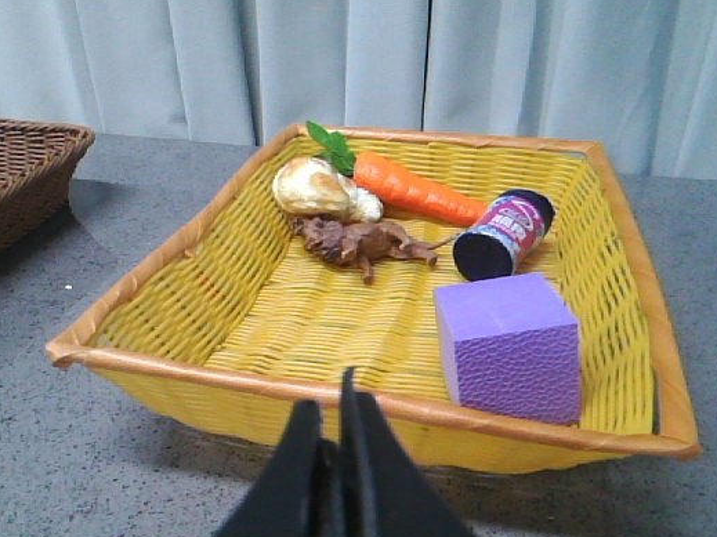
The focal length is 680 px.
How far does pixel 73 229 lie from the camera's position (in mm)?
598

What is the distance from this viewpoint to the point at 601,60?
2.230ft

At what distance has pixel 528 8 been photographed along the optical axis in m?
0.67

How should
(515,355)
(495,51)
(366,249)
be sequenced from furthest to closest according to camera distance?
(495,51), (366,249), (515,355)

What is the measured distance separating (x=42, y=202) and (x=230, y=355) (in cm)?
27.0

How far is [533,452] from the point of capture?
11.86 inches

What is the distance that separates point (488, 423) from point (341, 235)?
255 mm

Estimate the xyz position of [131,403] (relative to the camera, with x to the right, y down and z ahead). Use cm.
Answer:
(-13.6, 8.1, 40.3)

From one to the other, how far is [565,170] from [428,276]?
17.1 cm

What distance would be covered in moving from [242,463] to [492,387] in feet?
0.45

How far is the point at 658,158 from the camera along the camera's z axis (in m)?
0.73

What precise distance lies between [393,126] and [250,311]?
0.35 m

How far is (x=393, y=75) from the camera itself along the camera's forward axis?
71.8cm

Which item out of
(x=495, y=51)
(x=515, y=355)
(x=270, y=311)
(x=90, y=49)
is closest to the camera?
(x=515, y=355)

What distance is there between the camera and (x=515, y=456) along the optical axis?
30.9 centimetres

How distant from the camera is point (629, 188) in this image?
0.70 meters

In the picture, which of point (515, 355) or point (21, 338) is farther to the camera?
point (21, 338)

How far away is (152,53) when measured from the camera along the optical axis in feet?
2.50

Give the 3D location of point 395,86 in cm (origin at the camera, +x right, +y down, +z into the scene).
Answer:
(3.9, -19.3, 72.4)

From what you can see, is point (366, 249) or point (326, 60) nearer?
point (366, 249)

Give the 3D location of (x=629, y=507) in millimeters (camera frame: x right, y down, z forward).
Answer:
(133, 118, 346)

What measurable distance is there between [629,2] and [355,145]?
0.29 m

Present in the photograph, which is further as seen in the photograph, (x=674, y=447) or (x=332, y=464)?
(x=674, y=447)
